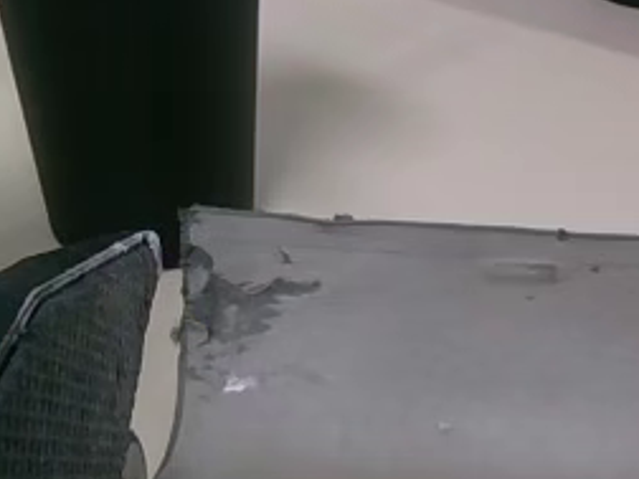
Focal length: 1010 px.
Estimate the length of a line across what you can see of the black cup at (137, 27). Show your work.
Physical span ~ 6.0 cm
Edges: (4, 18), (257, 36)
Span in pixels = sqrt((257 - 4)**2 + (36 - 18)**2) = 254 px
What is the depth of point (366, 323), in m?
0.21
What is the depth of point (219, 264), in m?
0.20
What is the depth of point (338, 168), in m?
0.33
